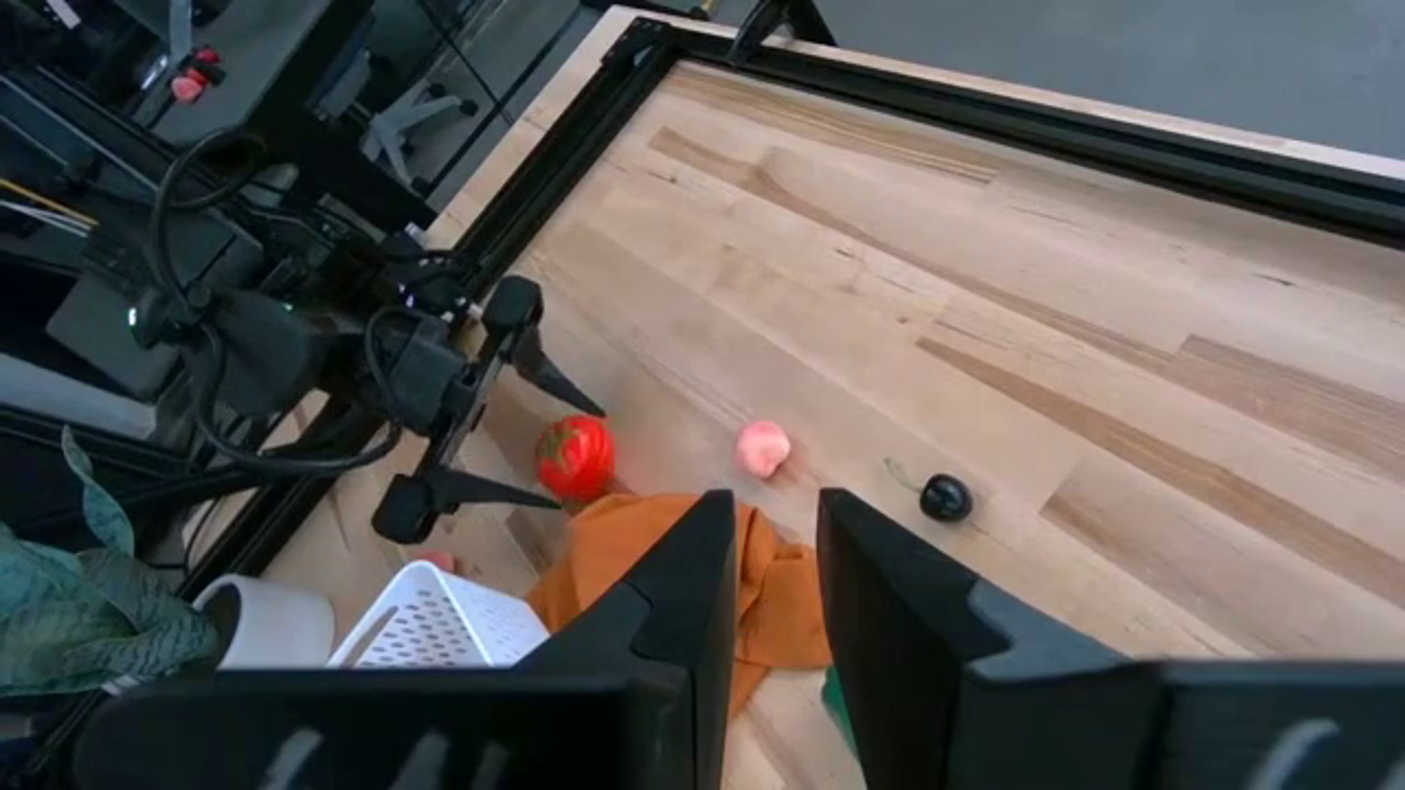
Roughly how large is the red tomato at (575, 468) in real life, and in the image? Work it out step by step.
Real size ≈ 5.6 cm
Edges: (575, 415), (575, 499)
Size in the image = 499 − 415 = 84 px
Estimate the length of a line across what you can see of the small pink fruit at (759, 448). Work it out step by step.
Real size ≈ 3.2 cm
Edges: (742, 467), (780, 428)
Size in the image = √((780 − 742)² + (467 − 428)²) = 54 px
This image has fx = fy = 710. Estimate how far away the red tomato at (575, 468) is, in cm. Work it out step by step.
Distance = focal length × real size ÷ size in the image = 710 × 5.6 ÷ 84 = 47.3 cm
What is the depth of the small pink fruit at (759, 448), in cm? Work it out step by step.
Distance = focal length × real size ÷ size in the image = 710 × 3.2 ÷ 54 = 42.1 cm
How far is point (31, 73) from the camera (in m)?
0.414
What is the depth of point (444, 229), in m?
0.783
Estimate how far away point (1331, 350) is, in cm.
30.9
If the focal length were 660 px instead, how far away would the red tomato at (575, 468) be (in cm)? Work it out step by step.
Distance = focal length × real size ÷ size in the image = 660 × 5.6 ÷ 84 = 44.0 cm
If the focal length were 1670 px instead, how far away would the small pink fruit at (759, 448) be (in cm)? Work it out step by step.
Distance = focal length × real size ÷ size in the image = 1670 × 3.2 ÷ 54 = 99.0 cm
